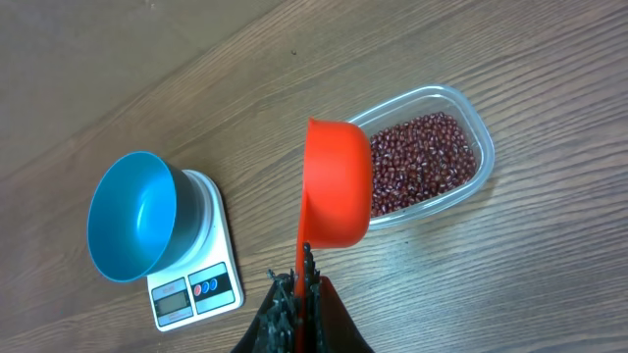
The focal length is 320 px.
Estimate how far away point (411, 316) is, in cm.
33.8
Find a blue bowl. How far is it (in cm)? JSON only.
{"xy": [144, 209], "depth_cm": 47.7}
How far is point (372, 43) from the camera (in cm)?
42.9
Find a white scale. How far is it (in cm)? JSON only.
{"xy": [194, 288], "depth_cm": 43.8}
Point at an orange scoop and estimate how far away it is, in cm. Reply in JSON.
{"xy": [340, 200], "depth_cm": 11.8}
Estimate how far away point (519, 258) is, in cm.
30.9
